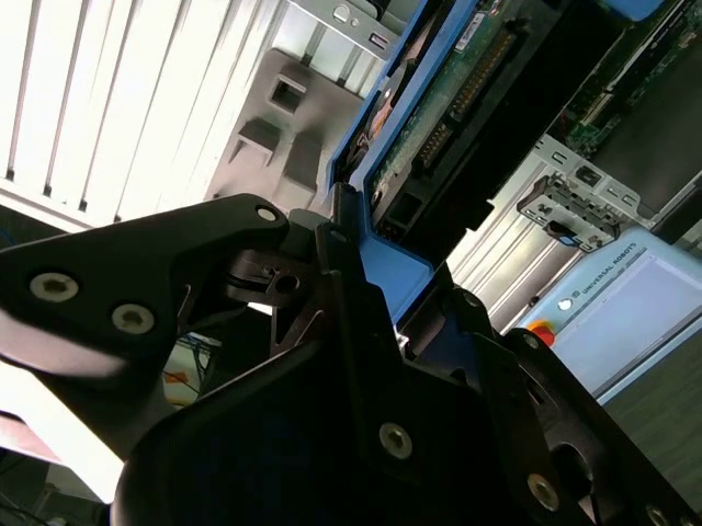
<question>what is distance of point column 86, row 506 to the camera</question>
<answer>1.961 m</answer>
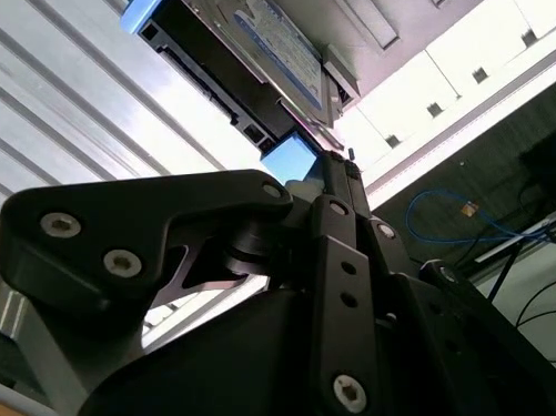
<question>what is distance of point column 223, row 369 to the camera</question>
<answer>0.069 m</answer>
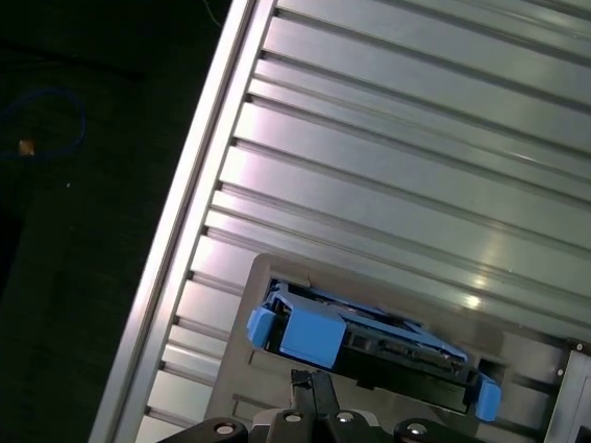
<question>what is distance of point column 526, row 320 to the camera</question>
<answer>0.349 m</answer>
